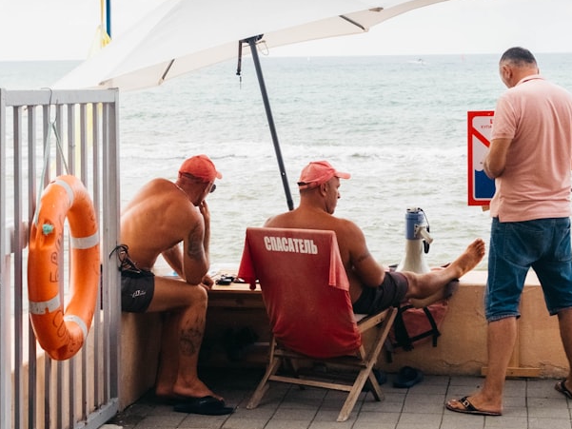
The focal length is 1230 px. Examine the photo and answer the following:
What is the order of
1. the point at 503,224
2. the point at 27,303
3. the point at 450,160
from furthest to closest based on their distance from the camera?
the point at 450,160 → the point at 503,224 → the point at 27,303

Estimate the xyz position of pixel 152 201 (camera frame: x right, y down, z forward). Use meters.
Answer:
(-0.68, -0.07, 6.31)

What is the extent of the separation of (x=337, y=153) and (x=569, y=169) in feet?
105

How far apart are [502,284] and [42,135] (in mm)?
2430

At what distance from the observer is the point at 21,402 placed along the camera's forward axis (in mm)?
5050

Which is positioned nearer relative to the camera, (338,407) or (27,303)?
(27,303)

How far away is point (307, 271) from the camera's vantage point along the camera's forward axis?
6152mm

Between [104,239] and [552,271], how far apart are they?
2.32 m

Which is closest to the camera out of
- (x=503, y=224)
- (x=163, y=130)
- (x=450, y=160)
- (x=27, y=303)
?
(x=27, y=303)

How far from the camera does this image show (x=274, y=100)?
168 ft

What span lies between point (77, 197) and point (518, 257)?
2.28 m

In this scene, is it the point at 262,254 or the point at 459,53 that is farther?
the point at 459,53

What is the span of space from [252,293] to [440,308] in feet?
3.54

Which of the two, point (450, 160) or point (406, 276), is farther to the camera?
point (450, 160)

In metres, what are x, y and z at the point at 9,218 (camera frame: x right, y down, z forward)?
(-1.18, 0.02, 5.29)

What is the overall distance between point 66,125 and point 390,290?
204 cm

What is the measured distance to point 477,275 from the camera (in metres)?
7.38

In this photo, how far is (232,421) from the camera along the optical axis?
6.21 meters

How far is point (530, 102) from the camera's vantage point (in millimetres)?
6144

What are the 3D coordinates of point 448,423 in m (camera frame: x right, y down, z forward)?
(0.81, 1.04, 6.09)

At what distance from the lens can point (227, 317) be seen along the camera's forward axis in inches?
285

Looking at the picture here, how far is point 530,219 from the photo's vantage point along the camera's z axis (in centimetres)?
619

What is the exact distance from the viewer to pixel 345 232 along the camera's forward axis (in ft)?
20.6
